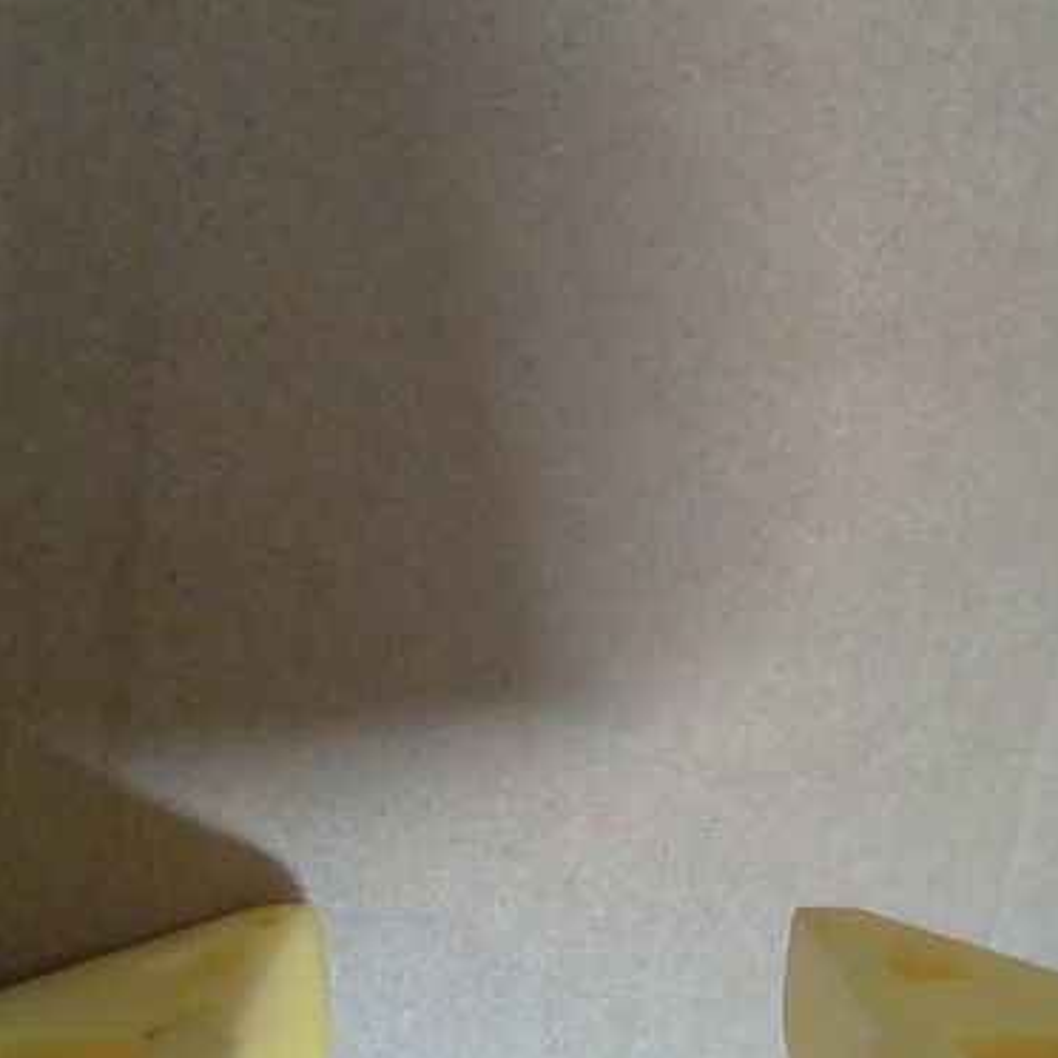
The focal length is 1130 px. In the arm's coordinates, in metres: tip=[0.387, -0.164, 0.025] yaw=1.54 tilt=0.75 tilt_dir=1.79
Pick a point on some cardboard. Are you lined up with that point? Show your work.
Cardboard: at (132, 578)
Going straight down, the gripper lands at: (479, 908)
Offset right in the image ≈ -0.027 m
Offset up in the image ≈ 0.037 m
Image right, in the arm's axes = (cos(yaw), sin(yaw)) = (cos(1.54), sin(1.54)) = (0.031, 1.000)
Image up, in the arm's axes = (-sin(yaw), cos(yaw)) = (-1.000, 0.031)
Move = offset right × image right + offset up × image up = -0.027 × (0.031, 1.000) + 0.037 × (-1.000, 0.031) = (-0.038, -0.026) m
Target = tip + move = (0.387, -0.164) + (-0.038, -0.026) = (0.349, -0.190) m
Distance to move = √((-0.038)² + (-0.026)²) = 0.046 m
Lined up (within 0.02 m)? 0.046 ≥ 0.02, so no
